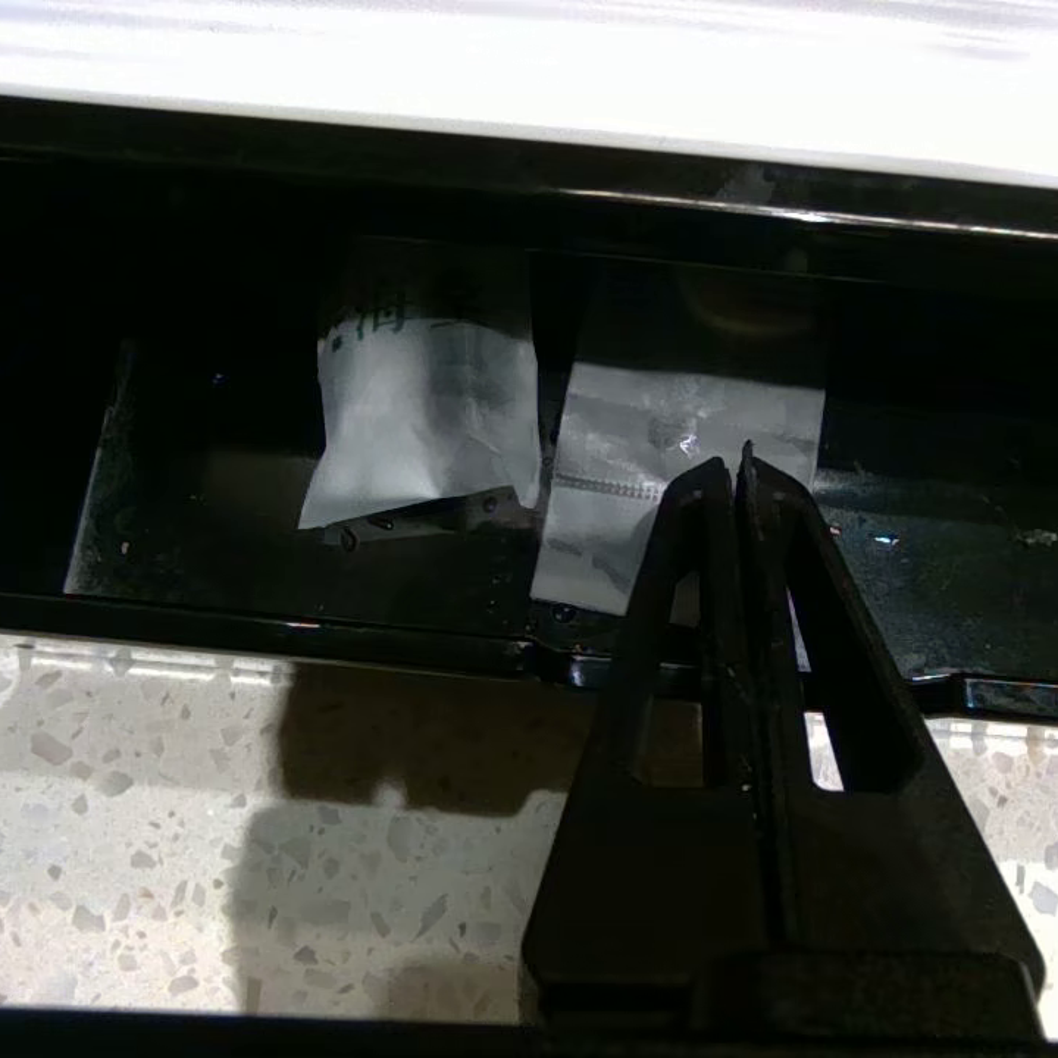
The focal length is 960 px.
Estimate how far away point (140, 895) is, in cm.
14.2
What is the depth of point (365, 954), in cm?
14.1
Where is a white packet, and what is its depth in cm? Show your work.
Position in the image: (428, 354)
Edge pixels: (319, 381), (537, 400)
Size in pixels = sqrt((537 - 319)^2 + (400 - 381)^2) = 219 px
True size ≈ 3.0 cm
Distance from the camera = focal length * true size / size in pixels = 960 * 3.0 / 219 = 13.2 cm
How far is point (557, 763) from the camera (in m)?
0.15
